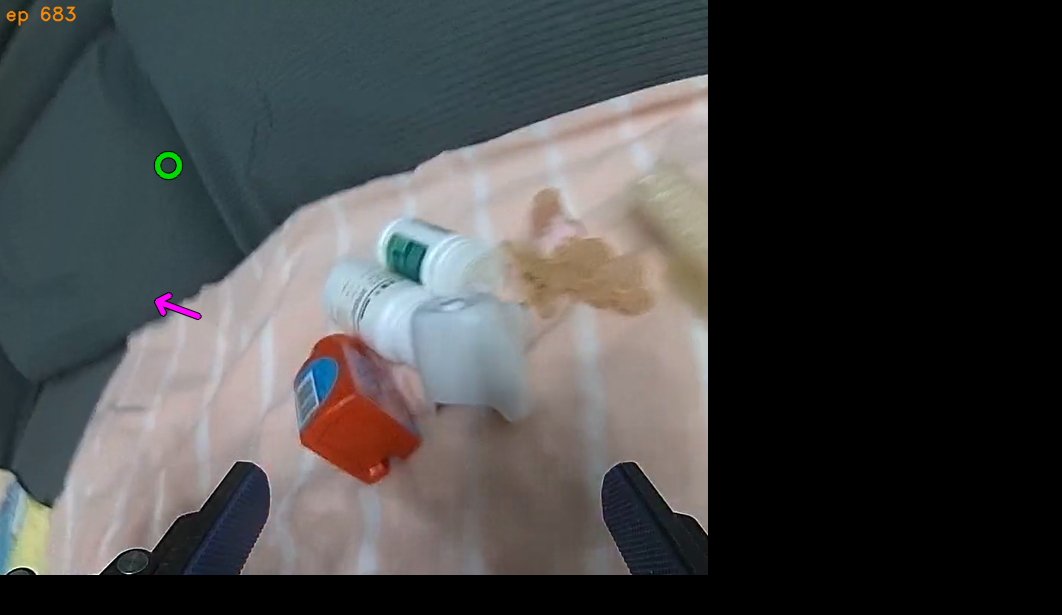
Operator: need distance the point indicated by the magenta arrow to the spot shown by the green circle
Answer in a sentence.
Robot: Measured point to point, the point indicated by the magenta arrow and the spot shown by the green circle are 143 mm apart.
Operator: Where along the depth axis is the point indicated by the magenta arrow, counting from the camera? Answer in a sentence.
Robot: In camera coordinates, the point indicated by the magenta arrow has a depth of 461 mm.
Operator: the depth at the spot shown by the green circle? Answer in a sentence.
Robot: In camera coordinates, the spot shown by the green circle has a depth of 403 mm.
